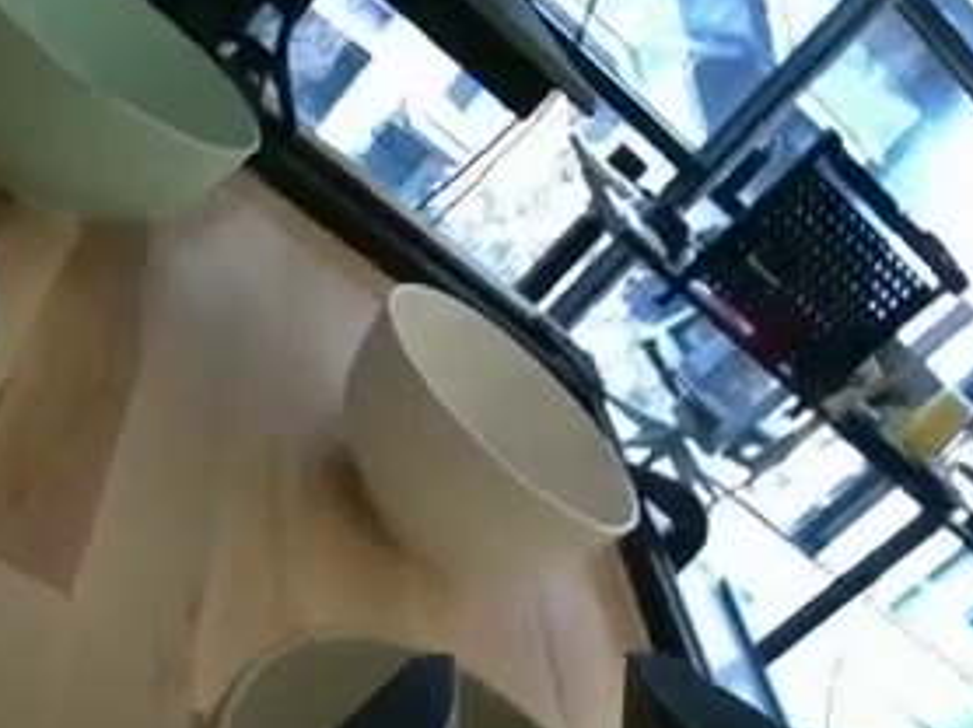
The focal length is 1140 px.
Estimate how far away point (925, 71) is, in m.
3.747
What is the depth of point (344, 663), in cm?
28.7
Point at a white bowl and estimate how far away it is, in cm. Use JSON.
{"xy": [491, 470], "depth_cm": 45.0}
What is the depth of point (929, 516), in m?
2.951
